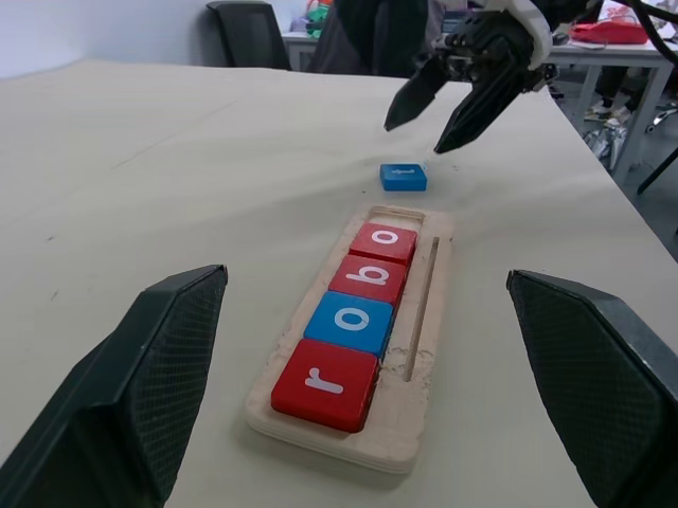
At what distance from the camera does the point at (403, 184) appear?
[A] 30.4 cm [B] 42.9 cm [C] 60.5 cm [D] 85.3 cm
[A]
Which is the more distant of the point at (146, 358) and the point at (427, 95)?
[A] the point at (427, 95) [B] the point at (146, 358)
[A]
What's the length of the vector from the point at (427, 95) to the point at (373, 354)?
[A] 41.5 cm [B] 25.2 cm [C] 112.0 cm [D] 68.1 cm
[B]
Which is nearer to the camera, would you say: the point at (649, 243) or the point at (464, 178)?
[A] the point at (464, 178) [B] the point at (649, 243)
[B]
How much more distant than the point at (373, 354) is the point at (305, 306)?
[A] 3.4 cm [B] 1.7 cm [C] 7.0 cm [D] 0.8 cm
[A]
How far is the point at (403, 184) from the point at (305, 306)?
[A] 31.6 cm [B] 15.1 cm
[B]
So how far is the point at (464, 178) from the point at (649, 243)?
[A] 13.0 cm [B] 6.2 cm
[A]
